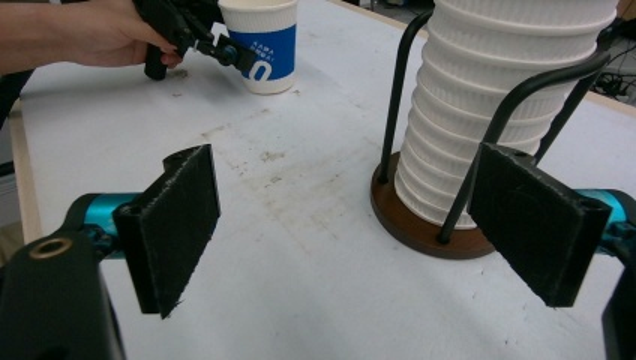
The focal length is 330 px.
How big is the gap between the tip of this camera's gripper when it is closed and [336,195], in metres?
0.145

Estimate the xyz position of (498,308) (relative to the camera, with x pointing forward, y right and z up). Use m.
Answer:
(0.192, 0.107, -0.076)

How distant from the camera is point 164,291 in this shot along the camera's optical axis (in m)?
0.074

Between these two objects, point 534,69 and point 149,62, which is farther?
point 149,62

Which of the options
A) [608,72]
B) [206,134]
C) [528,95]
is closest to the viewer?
[528,95]

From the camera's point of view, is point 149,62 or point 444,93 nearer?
point 444,93

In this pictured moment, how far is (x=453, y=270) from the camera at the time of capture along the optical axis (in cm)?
21.0

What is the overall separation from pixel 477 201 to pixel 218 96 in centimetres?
32.5

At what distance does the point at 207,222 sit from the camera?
0.100m

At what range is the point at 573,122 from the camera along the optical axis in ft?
1.083

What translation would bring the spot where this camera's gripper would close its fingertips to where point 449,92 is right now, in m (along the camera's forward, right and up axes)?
(0.054, 0.059, 0.051)

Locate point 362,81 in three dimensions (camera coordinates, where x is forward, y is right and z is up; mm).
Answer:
(393, 54, 118)

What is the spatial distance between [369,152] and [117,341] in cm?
26.5

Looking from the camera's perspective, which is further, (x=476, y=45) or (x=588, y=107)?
(x=588, y=107)

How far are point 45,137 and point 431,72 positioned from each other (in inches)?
14.08

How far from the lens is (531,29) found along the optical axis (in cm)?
13.2

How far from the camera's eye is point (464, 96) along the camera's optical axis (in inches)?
6.34

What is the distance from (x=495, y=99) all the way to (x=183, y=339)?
0.206 m

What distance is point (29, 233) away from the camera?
234 millimetres

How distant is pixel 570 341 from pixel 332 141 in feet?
0.719

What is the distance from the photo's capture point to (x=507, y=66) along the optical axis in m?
0.143

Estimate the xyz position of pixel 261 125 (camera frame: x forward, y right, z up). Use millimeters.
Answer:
(328, -56, 54)

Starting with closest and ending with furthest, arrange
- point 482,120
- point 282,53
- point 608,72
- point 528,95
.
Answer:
point 528,95
point 482,120
point 282,53
point 608,72

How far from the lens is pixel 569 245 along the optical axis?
0.228 ft

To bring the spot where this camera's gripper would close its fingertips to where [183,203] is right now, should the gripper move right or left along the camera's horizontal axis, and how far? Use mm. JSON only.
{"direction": "left", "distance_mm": 43}

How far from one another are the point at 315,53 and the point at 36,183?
34.5cm

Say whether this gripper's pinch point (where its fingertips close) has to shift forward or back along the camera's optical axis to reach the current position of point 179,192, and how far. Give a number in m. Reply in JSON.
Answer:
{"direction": "back", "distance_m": 0.031}
